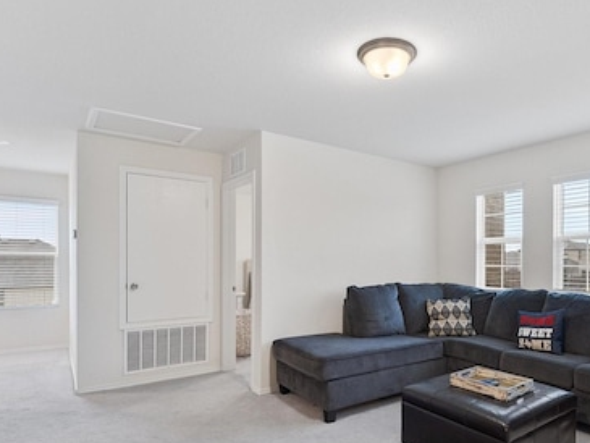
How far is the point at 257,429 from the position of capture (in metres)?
3.24

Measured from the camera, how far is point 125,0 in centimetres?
233

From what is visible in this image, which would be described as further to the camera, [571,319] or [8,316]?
[8,316]

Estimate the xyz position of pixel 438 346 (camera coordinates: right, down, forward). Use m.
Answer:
(1.41, 1.22, 3.94)

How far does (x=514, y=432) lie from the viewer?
204 centimetres

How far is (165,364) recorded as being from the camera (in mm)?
4795

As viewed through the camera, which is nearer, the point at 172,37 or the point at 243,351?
the point at 172,37

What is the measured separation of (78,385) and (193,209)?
2.06 meters

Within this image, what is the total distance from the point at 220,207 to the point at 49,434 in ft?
8.98

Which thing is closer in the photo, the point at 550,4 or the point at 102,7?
the point at 550,4

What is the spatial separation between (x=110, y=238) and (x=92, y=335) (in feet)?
3.15

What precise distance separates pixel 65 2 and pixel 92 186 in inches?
99.1

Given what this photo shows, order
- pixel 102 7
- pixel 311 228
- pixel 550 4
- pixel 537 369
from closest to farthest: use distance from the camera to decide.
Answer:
pixel 550 4 → pixel 102 7 → pixel 537 369 → pixel 311 228

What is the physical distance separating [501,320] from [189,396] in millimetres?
3089

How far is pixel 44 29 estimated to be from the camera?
2682mm

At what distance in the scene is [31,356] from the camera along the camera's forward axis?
20.1 ft

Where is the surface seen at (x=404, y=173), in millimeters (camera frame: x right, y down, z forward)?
(1417, -583, 5399)

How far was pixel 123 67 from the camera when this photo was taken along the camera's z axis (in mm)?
3101

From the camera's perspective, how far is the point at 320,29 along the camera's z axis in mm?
2447

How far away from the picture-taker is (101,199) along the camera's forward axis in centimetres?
468

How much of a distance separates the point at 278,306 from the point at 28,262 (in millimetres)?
4183

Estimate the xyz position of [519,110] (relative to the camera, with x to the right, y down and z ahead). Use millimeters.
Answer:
(1863, -906, 3429)

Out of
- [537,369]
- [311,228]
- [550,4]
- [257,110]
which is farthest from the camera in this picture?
[311,228]
